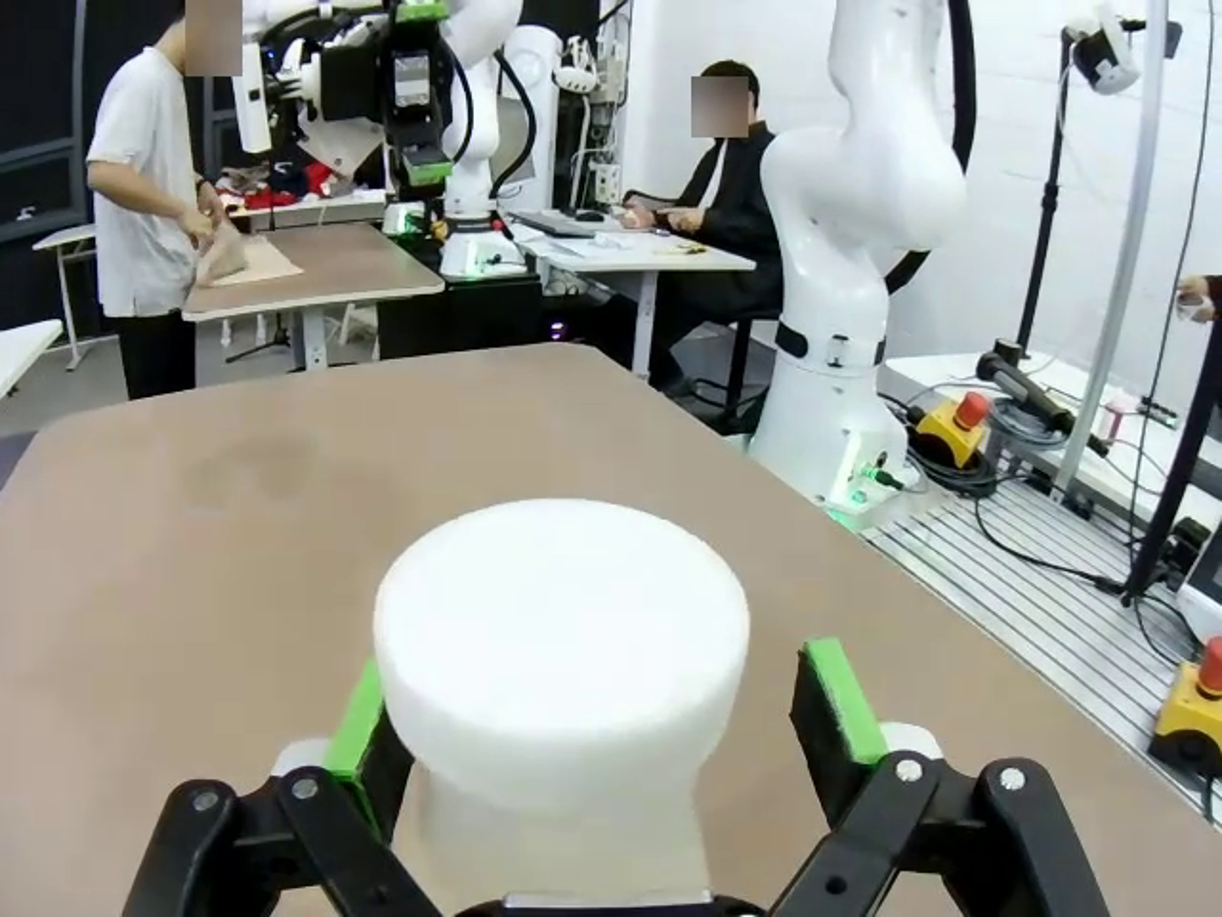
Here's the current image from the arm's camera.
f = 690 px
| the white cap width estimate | 46 mm. |
